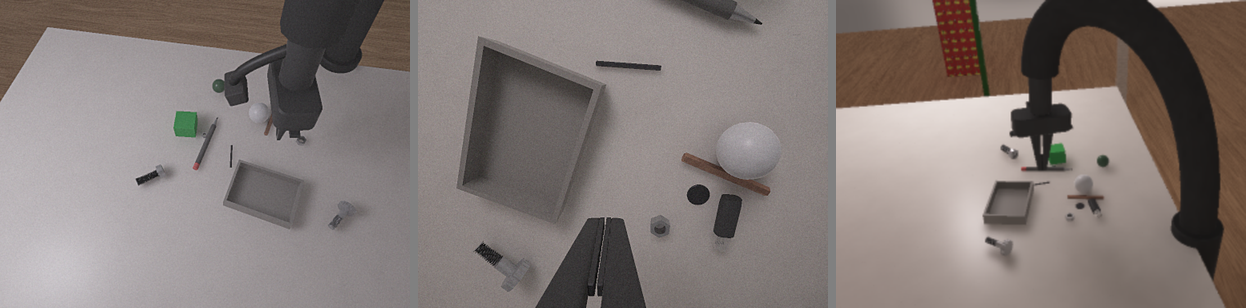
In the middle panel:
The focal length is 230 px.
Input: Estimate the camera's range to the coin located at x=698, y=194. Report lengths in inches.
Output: 7.6in
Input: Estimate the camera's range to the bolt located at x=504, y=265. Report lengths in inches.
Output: 8.4in
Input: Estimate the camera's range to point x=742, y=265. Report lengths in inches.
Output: 8.5in
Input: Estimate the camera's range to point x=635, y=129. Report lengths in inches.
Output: 7.1in
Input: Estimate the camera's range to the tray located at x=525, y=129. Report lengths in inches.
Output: 7.2in
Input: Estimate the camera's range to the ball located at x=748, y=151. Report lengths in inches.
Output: 5.6in
